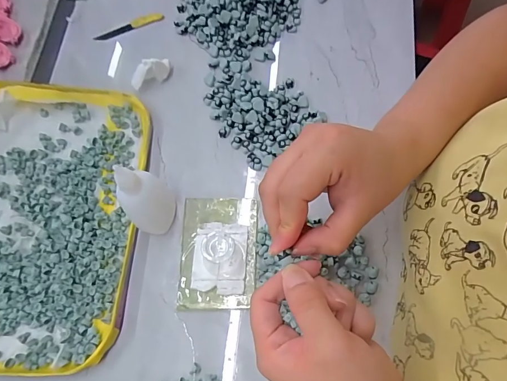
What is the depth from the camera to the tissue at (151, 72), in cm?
37.9
